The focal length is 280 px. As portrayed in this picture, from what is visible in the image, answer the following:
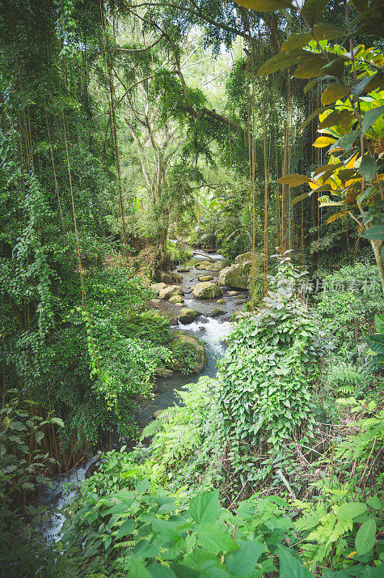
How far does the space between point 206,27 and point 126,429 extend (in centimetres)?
751

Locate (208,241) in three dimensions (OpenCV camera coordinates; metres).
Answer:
(0.88, -2.59, 14.98)

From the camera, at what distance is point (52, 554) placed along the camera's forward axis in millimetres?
1063

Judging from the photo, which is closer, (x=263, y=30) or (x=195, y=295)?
(x=263, y=30)

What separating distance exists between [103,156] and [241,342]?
5.18m

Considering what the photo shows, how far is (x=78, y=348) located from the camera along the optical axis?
333 centimetres

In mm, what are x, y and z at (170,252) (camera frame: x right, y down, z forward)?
(-832, -1466, 10883)

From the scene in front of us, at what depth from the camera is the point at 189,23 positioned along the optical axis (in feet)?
18.9

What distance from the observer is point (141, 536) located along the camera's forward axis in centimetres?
84

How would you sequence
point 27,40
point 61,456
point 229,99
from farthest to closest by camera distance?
1. point 229,99
2. point 61,456
3. point 27,40

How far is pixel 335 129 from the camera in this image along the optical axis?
3.01 feet

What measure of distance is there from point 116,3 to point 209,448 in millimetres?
6629

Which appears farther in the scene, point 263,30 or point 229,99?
point 229,99

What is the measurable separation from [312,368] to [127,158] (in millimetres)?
10376

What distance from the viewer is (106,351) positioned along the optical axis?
332cm

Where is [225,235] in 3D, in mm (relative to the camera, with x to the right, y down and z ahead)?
(1391, -2229, 11523)

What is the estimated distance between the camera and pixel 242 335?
2381mm

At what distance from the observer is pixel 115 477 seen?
1.99 meters

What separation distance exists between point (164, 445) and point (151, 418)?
6.37 ft

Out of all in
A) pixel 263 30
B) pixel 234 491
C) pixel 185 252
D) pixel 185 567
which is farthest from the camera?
pixel 185 252

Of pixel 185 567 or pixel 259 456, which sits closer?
pixel 185 567

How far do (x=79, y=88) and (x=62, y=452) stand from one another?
5030mm

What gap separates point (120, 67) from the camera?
604 centimetres
